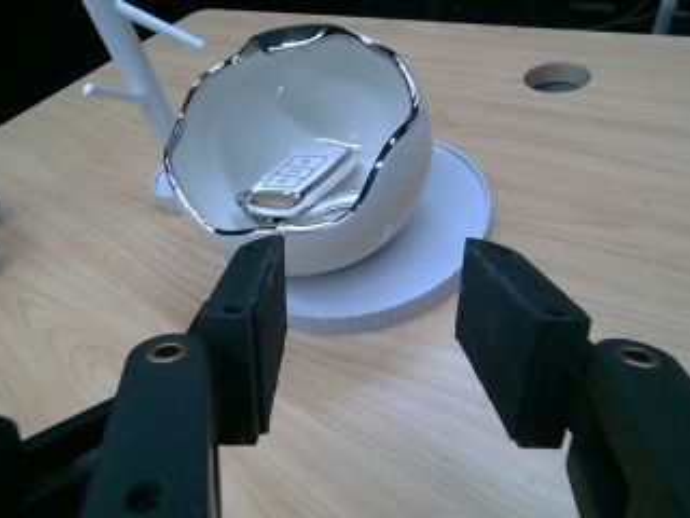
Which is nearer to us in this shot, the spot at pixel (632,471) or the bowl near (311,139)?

spot at pixel (632,471)

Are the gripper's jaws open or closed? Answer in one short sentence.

The gripper's jaws are open.

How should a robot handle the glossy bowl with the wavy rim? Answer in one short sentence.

Grip it gently and keep it steady, as it looks breakable and has something inside.

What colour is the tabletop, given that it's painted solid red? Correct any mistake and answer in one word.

Beige

